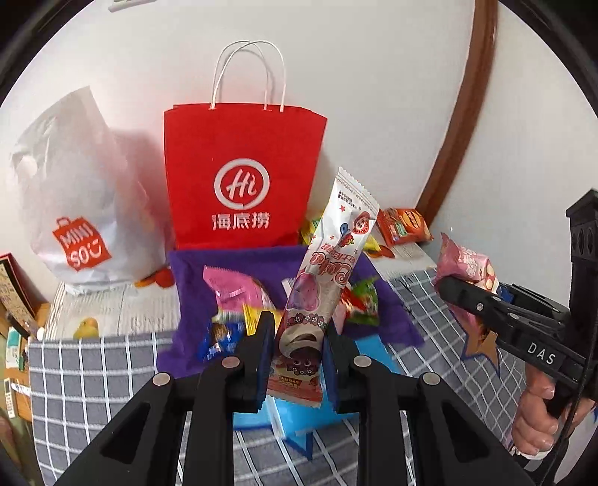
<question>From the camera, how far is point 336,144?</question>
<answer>The depth is 0.442 m.</answer>
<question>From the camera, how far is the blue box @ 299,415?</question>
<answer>The depth is 0.187 m.</answer>
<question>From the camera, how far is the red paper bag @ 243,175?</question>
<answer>The depth is 0.318 m.</answer>
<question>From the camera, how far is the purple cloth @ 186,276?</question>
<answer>The depth is 0.327 m.</answer>
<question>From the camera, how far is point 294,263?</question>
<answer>The depth is 0.423 m.</answer>
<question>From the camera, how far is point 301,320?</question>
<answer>The depth is 0.100 m.</answer>
